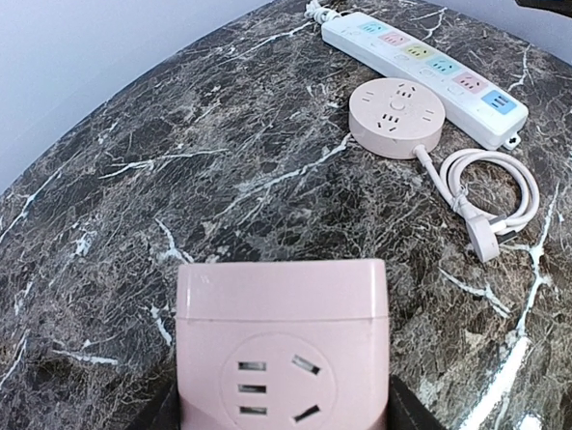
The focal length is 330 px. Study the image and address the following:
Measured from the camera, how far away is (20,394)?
0.737ft

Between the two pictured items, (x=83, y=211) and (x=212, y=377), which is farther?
(x=83, y=211)

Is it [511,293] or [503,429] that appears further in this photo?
[511,293]

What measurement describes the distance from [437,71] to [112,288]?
0.422 meters

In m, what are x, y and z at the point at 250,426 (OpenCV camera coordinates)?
(-0.009, 0.055, 0.074)

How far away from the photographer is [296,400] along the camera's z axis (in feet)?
0.243

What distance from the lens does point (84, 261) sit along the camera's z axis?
300 millimetres

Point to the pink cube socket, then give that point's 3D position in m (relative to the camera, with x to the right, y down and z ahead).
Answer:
[282,361], at (-0.001, 0.036, 0.077)

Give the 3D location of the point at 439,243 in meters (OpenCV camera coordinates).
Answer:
(0.129, 0.024, 0.258)

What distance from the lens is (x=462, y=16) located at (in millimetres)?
475

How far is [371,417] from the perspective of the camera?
0.072 m

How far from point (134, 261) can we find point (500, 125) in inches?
15.23

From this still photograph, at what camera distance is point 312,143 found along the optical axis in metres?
0.338

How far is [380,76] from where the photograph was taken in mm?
389

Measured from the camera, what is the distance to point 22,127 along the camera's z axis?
400 millimetres

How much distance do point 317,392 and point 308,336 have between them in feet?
0.049

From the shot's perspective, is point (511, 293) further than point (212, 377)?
Yes

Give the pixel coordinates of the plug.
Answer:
(482, 242)
